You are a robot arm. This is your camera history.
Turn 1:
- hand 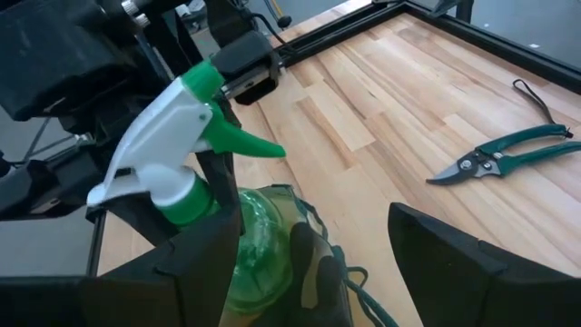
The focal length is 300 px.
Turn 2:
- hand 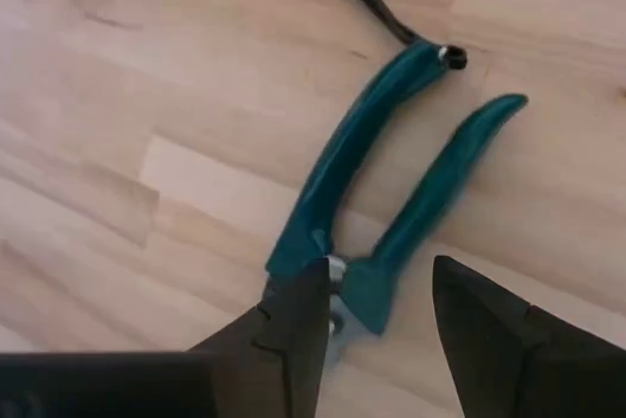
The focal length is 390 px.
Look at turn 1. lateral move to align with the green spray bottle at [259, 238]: Left: 30 mm.
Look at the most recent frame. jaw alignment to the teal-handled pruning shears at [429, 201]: Right: 16 mm, up: 13 mm.
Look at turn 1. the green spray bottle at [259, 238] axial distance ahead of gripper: 70 mm.
